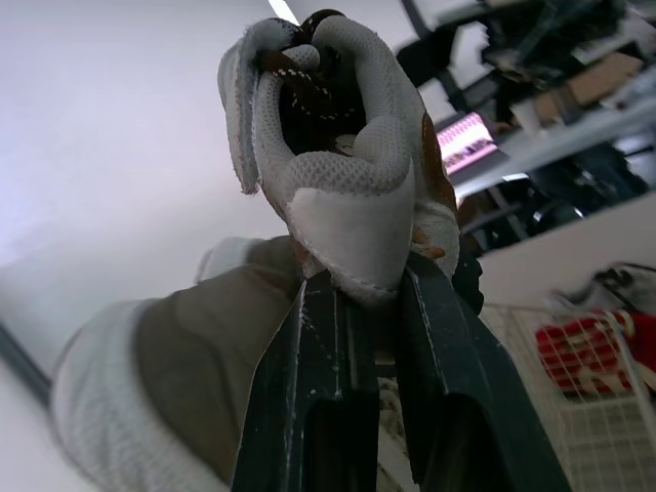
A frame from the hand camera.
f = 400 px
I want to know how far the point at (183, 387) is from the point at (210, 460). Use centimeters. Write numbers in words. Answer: three centimetres
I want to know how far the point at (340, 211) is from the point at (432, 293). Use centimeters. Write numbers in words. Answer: two centimetres
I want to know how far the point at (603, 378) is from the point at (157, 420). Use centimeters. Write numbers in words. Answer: thirty-eight centimetres
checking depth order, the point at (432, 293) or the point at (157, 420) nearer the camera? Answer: the point at (432, 293)
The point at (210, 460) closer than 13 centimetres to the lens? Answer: no
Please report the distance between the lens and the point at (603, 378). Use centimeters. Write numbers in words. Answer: thirty-seven centimetres
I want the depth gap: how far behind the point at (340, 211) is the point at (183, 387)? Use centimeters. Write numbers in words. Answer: ten centimetres
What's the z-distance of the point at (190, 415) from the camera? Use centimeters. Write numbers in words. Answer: seventeen centimetres
